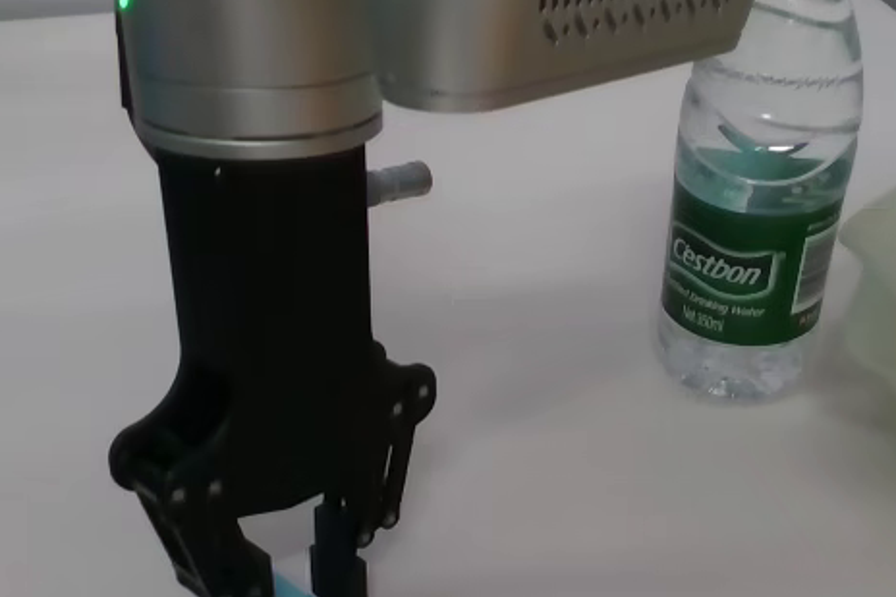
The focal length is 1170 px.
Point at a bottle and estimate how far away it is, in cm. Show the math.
Pixel: (752, 196)
Edge pixels: (675, 159), (847, 182)
Size in the image = sqrt((847 - 675)^2 + (182 - 159)^2) = 174 px
Real size: about 5.8 cm
Depth = focal length * real size / size in the image = 1170 * 5.8 / 174 = 39.0 cm
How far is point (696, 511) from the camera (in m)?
0.400
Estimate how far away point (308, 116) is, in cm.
24.8
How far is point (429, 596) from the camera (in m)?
0.369
